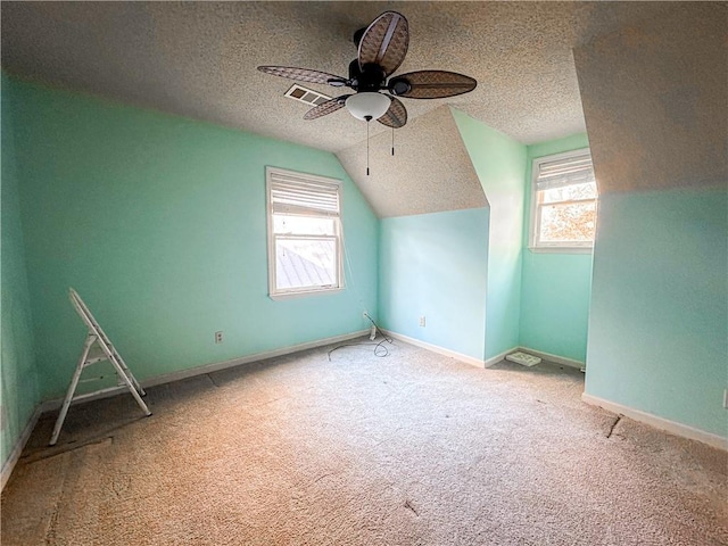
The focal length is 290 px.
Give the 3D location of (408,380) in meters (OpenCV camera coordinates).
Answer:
(0.44, 1.04, 2.83)

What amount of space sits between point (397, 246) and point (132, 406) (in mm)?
3206

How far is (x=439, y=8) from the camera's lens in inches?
57.1

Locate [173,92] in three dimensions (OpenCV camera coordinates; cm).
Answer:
(-147, -139, 225)

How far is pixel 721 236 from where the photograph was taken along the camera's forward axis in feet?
6.08

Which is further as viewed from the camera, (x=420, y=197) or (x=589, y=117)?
(x=420, y=197)

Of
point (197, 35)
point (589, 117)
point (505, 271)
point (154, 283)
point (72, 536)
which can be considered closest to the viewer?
point (72, 536)

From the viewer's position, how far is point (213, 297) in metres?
2.97

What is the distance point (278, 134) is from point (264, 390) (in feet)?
8.44

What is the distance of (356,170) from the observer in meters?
3.73

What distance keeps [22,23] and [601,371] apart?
434 cm

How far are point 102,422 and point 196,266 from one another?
4.54ft

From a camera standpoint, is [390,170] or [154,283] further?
[390,170]

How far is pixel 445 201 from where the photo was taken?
10.9 ft

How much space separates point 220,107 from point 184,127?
19.3 inches

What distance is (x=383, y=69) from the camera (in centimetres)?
146

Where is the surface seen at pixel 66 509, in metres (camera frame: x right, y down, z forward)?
(-1.44, 1.15, 1.42)

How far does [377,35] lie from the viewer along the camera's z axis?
122 cm

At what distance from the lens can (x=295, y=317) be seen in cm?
355

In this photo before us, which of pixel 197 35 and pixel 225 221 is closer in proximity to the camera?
pixel 197 35

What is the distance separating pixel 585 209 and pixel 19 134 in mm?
4889

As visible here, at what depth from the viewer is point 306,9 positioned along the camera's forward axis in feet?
4.84

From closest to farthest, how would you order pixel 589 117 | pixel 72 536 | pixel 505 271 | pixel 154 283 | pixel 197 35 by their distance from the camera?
pixel 72 536 < pixel 197 35 < pixel 589 117 < pixel 154 283 < pixel 505 271
